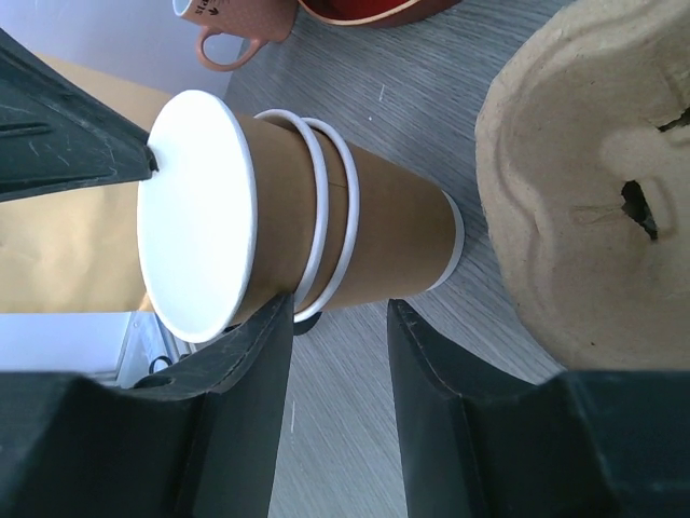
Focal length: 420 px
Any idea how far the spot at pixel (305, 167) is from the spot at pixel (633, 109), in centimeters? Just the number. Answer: 10.1
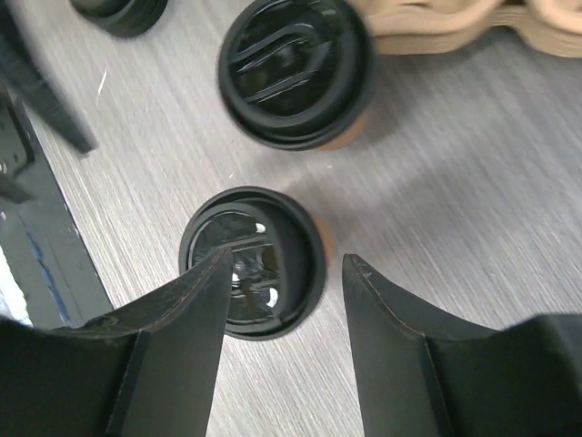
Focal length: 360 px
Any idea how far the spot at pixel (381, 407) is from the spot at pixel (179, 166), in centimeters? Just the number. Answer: 28.4
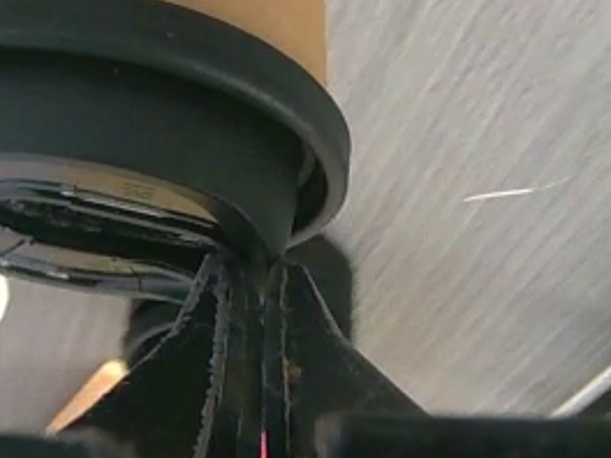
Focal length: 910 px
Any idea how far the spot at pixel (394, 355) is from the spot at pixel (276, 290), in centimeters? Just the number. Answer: 30.5
